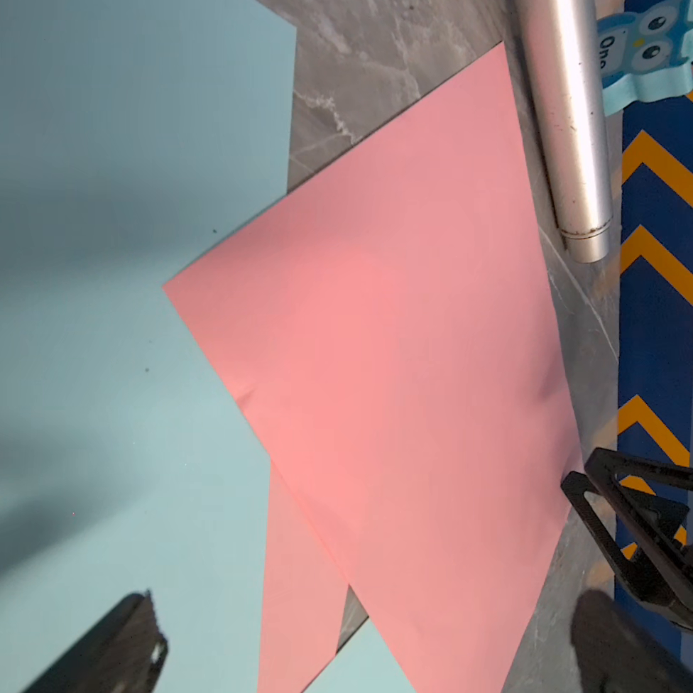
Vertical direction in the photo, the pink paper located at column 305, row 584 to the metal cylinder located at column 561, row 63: up.
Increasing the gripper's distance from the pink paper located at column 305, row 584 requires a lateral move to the right.
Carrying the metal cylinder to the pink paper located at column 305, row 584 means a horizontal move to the left in the frame.
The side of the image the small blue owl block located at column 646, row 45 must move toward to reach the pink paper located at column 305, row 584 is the left.
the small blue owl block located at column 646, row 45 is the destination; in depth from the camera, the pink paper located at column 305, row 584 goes farther
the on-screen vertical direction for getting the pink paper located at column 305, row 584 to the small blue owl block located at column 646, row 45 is up
